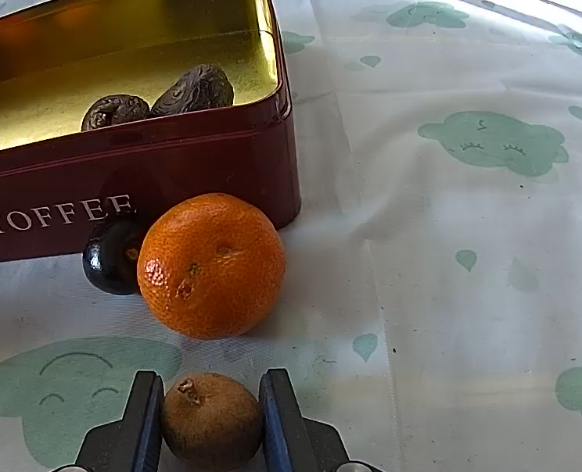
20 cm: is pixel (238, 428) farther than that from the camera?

no

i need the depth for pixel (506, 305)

~14.2 cm

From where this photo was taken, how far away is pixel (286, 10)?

~31.3 cm

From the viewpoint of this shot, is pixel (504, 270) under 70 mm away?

no

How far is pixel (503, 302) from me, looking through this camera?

~14.2 cm

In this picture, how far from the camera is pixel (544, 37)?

~27.5 cm

